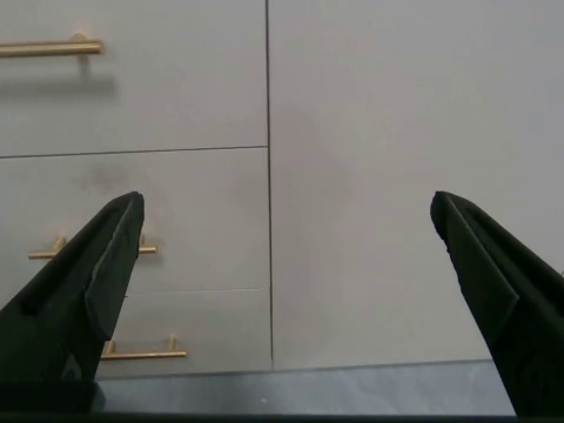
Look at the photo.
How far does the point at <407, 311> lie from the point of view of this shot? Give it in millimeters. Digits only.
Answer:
647
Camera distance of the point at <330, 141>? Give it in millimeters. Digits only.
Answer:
398
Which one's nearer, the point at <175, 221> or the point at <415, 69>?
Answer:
point at <415, 69>
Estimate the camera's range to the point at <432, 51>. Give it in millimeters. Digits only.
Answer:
342
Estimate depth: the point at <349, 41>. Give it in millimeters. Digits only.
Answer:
329
